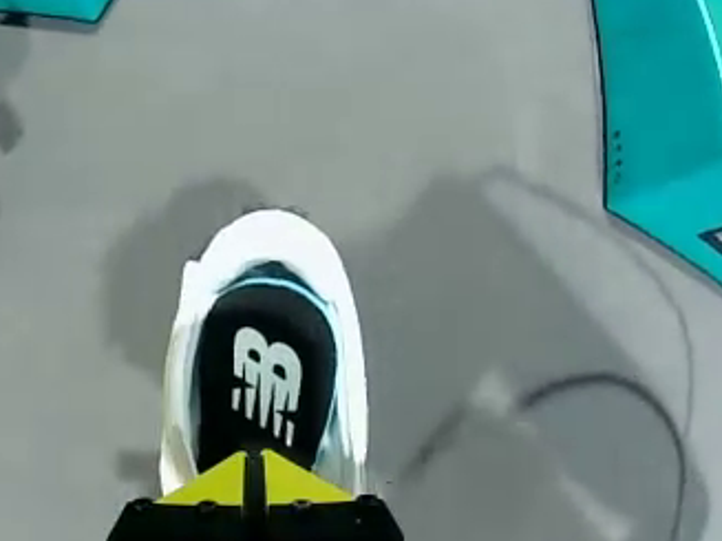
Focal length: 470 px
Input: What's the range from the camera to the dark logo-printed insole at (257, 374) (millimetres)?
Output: 184 mm
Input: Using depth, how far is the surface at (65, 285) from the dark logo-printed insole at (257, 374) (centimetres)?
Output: 14.6 cm
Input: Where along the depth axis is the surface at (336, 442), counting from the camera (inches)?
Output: 7.2 in
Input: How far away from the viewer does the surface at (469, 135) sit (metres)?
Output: 0.320 m
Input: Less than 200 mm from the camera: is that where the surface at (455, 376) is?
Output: no
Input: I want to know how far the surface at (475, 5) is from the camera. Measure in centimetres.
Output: 34.5 cm
